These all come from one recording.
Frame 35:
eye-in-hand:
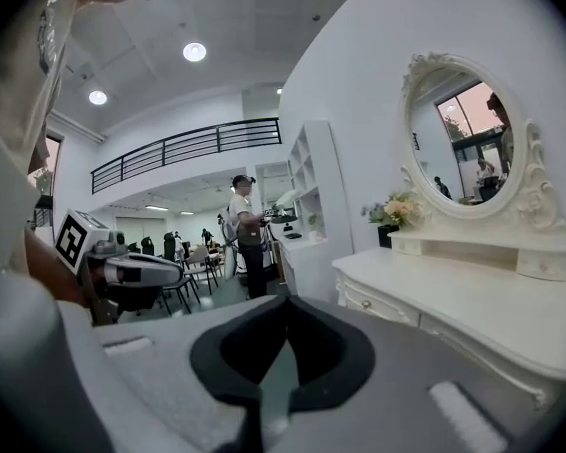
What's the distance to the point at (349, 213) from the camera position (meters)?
about 1.4 metres
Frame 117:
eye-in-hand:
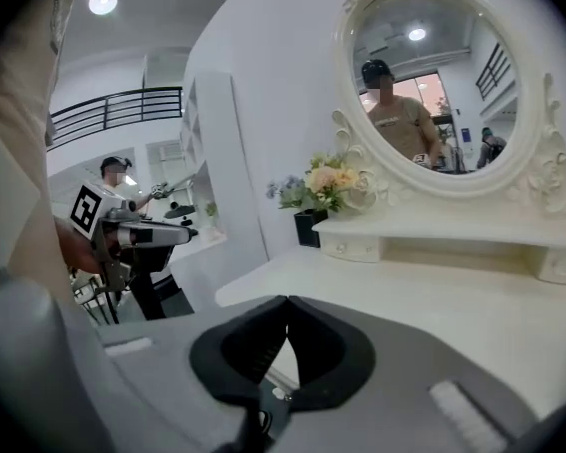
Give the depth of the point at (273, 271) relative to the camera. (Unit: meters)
about 0.4 metres
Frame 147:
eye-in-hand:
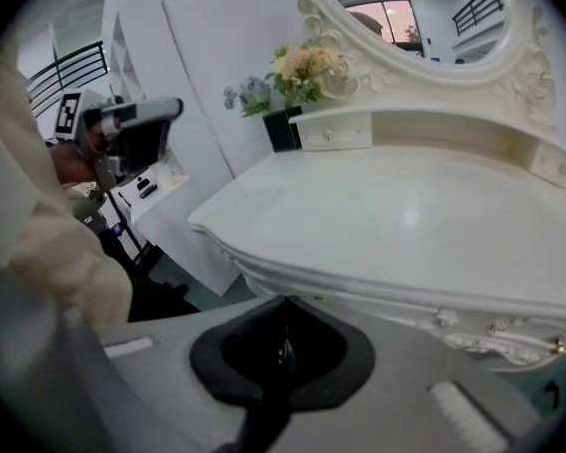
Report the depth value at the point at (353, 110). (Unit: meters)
about 0.2 metres
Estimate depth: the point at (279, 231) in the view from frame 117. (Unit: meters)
about 0.9 metres
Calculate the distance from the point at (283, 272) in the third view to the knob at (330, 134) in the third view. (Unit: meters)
about 0.3 metres
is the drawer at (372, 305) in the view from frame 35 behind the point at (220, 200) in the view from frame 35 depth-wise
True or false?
false
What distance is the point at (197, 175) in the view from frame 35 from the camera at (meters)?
about 3.4 metres
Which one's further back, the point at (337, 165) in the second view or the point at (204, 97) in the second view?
the point at (204, 97) in the second view
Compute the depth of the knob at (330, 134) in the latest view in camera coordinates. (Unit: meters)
about 0.3 metres
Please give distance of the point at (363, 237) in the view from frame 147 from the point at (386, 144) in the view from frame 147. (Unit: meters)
about 0.3 metres
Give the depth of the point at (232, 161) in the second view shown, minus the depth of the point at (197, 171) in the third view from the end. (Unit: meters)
-2.4 metres
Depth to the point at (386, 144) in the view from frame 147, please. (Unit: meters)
about 0.3 metres
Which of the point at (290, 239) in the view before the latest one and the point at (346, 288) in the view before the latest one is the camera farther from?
the point at (290, 239) in the view before the latest one
